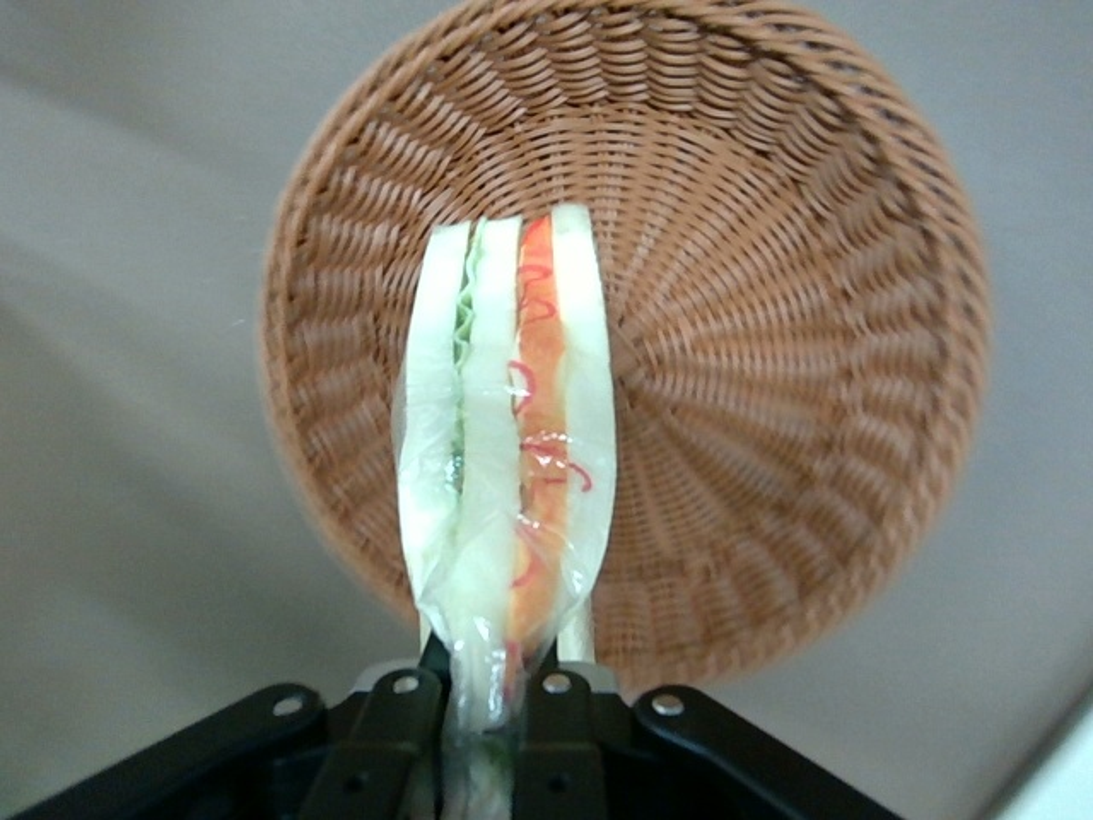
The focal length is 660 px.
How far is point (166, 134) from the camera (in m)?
0.326
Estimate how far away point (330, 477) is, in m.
0.307
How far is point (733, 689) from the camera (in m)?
0.351
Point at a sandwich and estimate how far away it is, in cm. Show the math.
Position in the image: (508, 460)
Edges: (400, 511), (612, 511)
Size in the image = 612 - 400 = 212 px
Actual size ≈ 4.6 cm
Distance = focal length * actual size / size in the image = 660 * 4.6 / 212 = 14.3 cm
